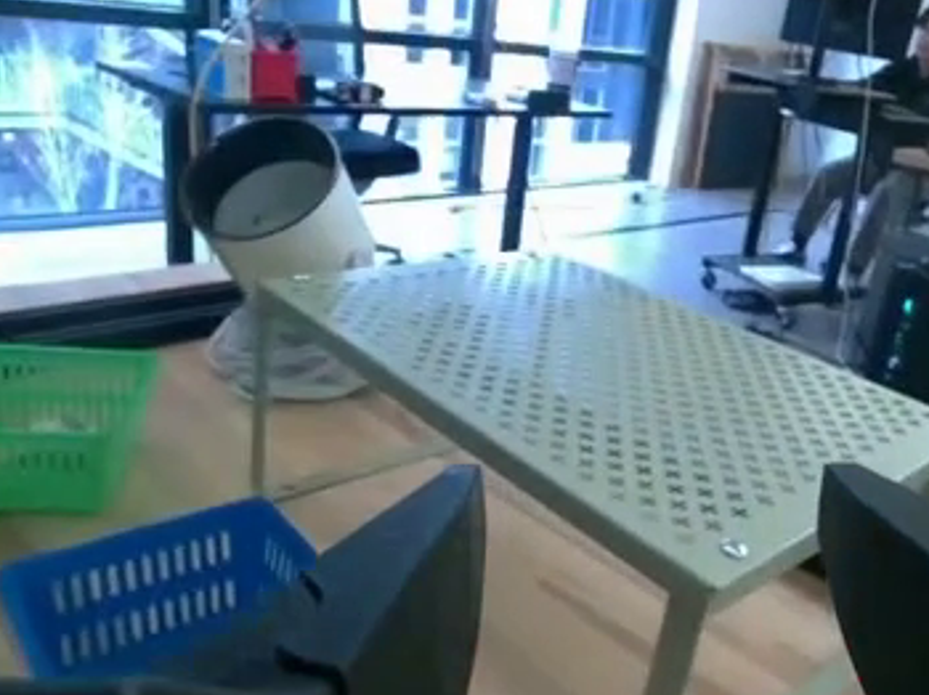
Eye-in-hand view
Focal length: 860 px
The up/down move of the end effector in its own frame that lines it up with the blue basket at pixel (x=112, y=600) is 18.1 cm down.
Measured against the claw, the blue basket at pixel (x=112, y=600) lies left.
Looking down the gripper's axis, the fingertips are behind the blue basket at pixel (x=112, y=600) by 21.6 cm.
